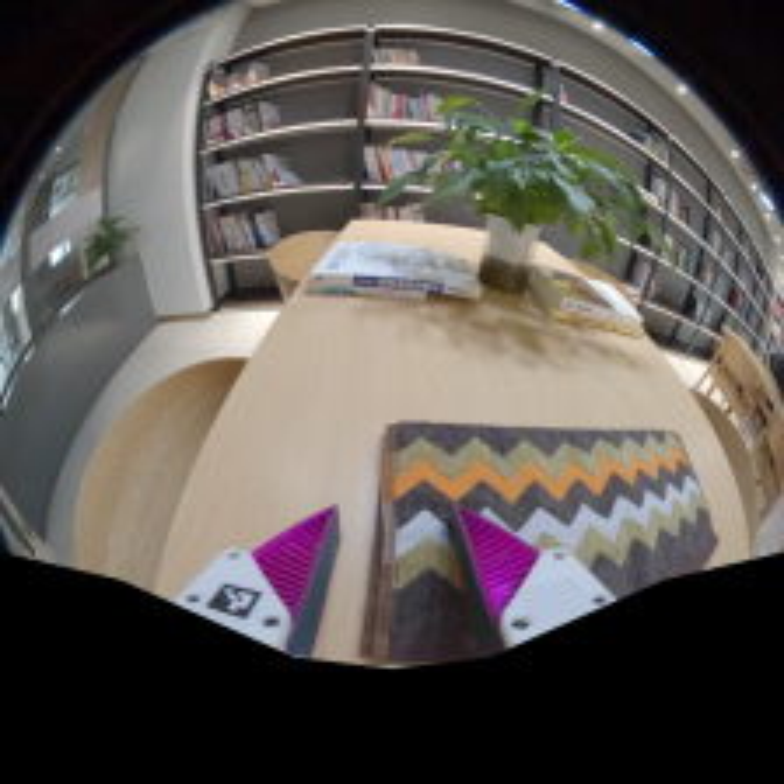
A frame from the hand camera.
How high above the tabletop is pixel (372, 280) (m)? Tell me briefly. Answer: Pixel (372, 280) is 0.029 metres above the tabletop.
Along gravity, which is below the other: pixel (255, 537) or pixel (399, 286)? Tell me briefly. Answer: Of pixel (255, 537) and pixel (399, 286), pixel (255, 537) is lower.
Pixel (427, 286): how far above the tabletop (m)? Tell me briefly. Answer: Measured up from the tabletop, pixel (427, 286) is at 0.025 metres.
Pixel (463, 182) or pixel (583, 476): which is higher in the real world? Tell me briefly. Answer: Of pixel (463, 182) and pixel (583, 476), pixel (463, 182) is higher.
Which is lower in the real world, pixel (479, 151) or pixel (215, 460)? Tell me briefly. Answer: Of pixel (479, 151) and pixel (215, 460), pixel (215, 460) is lower.
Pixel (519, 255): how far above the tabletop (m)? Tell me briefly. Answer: Measured up from the tabletop, pixel (519, 255) is at 0.072 metres.
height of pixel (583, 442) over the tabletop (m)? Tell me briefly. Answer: Relative to the tabletop, the height of pixel (583, 442) is 0.016 metres.
